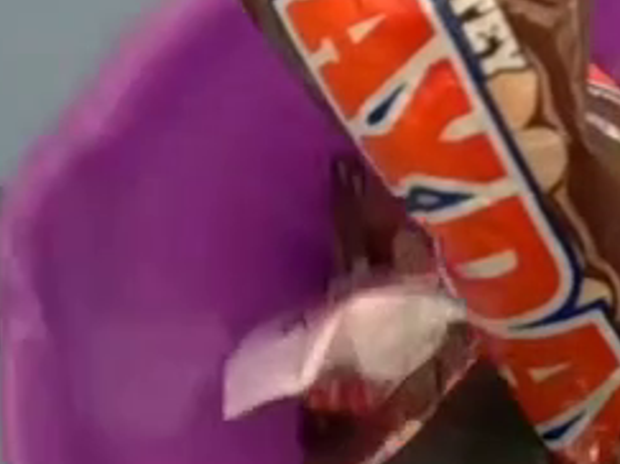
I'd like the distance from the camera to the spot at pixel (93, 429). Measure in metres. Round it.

Somewhere near 0.15 metres.

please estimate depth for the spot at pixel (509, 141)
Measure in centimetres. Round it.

Roughly 6 centimetres.

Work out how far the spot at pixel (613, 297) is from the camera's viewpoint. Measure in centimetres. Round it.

About 6 centimetres.

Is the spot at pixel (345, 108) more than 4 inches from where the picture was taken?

nope

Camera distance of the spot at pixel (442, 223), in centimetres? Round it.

Close to 6 centimetres.

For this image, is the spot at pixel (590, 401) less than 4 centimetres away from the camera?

nope

